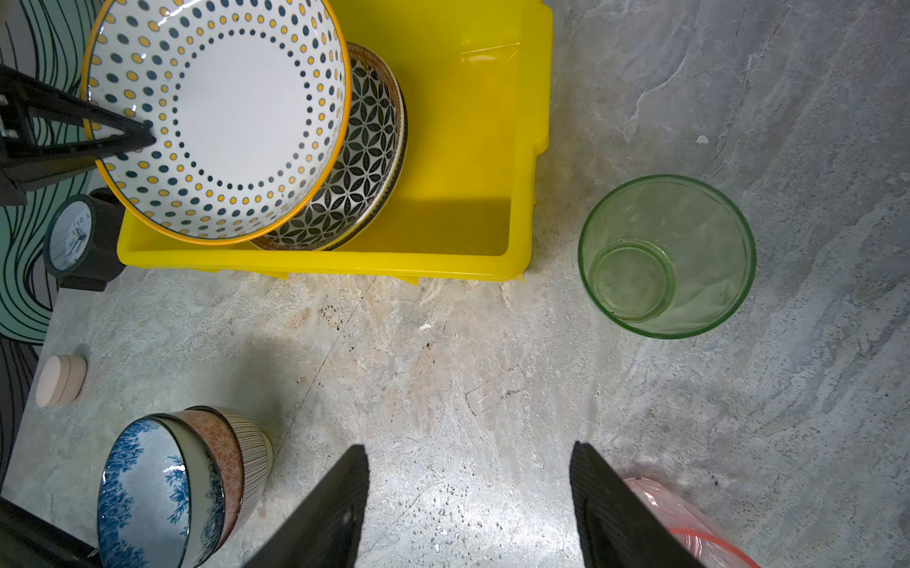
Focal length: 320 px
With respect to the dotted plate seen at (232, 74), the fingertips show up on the right side of the frame.
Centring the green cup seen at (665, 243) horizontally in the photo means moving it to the left.
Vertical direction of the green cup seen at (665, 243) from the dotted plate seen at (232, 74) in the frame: down
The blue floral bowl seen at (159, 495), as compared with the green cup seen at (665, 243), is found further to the left in the image.
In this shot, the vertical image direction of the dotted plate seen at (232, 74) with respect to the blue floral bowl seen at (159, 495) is up.
